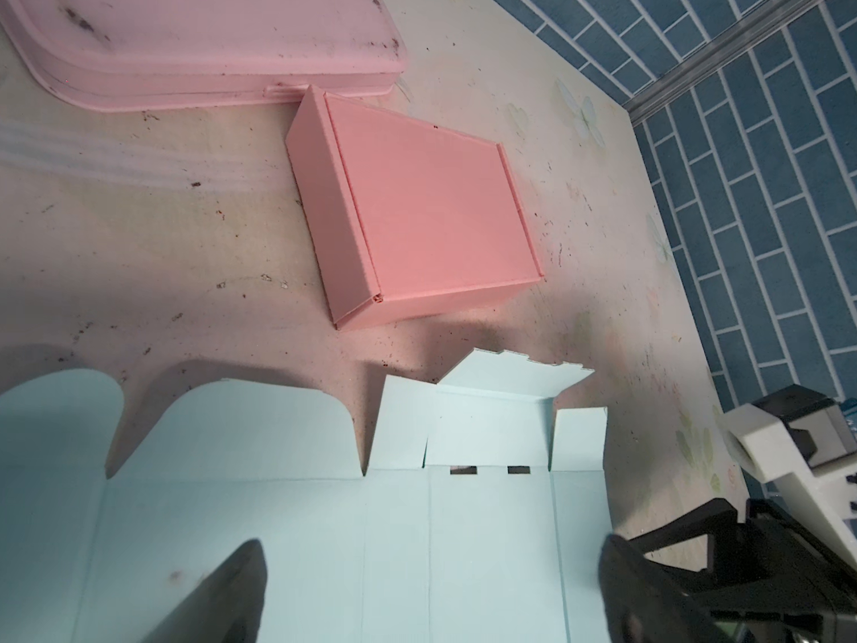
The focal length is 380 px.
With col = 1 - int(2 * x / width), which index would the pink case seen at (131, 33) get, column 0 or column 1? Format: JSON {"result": "column 1"}
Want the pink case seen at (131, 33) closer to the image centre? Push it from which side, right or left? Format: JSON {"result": "left"}
